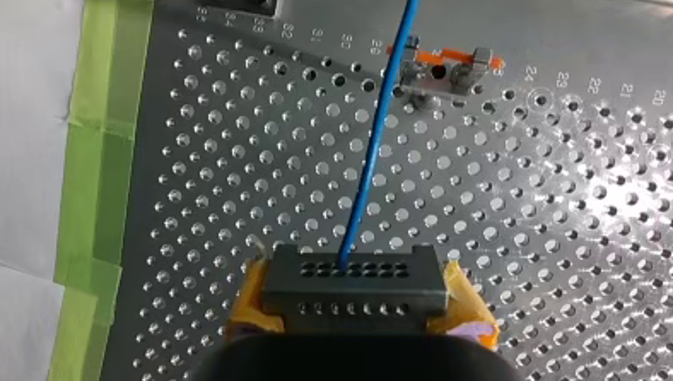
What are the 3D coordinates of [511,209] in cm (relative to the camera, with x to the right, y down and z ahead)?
(11.6, 1.2, 33.8)

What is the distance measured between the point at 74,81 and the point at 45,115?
0.034m

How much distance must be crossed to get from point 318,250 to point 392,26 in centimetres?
15.8

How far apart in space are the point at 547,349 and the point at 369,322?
0.272 meters

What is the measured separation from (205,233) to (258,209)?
0.139 feet

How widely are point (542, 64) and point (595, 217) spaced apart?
0.105 metres

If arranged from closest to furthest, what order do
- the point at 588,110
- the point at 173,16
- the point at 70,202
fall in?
the point at 588,110
the point at 173,16
the point at 70,202

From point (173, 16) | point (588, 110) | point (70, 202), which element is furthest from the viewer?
point (70, 202)

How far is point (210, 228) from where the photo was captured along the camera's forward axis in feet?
1.205

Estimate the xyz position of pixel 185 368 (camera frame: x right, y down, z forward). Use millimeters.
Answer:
(-112, 132, 381)

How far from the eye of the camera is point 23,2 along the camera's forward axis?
37.0cm

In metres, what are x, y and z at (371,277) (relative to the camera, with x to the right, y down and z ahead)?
(0.009, 0.021, 0.125)

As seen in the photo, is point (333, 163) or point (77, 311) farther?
point (77, 311)

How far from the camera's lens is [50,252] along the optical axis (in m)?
0.386

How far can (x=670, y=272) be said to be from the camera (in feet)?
1.081

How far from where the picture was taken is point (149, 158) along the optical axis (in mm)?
368

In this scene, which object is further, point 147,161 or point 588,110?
point 147,161

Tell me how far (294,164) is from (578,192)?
189 mm

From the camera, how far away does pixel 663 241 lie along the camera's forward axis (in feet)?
1.076

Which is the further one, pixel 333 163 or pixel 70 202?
pixel 70 202

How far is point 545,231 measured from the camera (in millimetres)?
337

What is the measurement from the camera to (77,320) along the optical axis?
388 millimetres

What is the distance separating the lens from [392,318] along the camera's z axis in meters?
0.122
